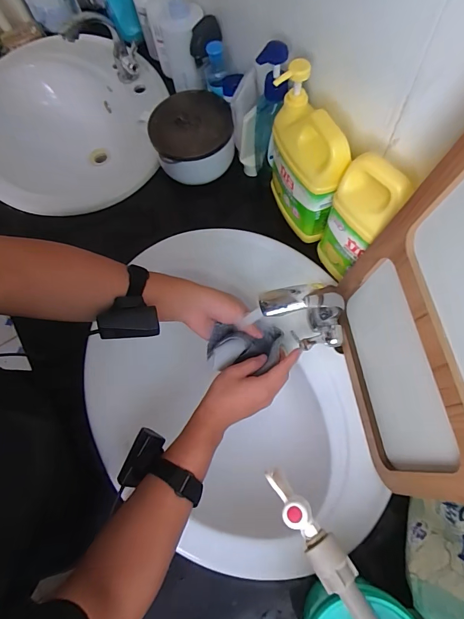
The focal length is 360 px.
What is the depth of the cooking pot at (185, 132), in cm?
70.6
